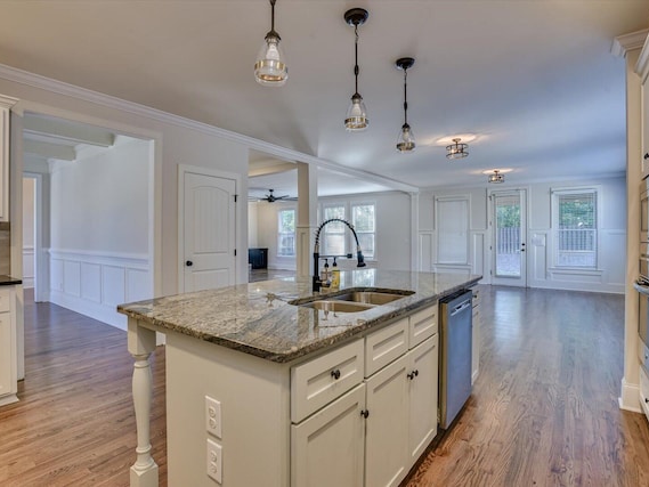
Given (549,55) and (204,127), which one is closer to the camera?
(549,55)

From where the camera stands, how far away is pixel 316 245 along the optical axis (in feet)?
7.80

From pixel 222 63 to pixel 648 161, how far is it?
2.85 m

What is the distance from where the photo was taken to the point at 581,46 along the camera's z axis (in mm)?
2506

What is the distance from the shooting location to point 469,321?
2.51m

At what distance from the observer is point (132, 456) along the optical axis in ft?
6.32

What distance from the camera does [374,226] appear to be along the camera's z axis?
1051cm

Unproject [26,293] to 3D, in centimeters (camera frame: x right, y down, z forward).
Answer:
(-595, 100, 694)

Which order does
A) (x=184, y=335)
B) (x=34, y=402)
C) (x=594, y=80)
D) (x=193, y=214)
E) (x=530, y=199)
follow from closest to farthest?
(x=184, y=335)
(x=34, y=402)
(x=594, y=80)
(x=193, y=214)
(x=530, y=199)

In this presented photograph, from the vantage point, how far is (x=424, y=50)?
2.51 metres

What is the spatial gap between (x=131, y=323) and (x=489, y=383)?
2.76 meters

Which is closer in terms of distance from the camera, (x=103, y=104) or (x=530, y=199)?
(x=103, y=104)

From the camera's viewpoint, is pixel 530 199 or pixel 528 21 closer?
pixel 528 21

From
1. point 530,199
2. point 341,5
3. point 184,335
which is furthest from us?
point 530,199

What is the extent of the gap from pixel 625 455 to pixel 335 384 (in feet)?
6.31

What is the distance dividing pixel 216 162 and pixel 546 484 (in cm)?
406

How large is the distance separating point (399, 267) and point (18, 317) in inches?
343

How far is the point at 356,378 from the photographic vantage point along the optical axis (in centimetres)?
136

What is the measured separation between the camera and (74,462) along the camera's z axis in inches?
73.6

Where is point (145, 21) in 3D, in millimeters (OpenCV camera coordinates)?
(-1079, -1338, 2121)

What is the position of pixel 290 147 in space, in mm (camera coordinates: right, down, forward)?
(-486, -1343, 5035)

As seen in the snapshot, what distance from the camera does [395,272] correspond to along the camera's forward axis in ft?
10.7

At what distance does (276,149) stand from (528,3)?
3.45m
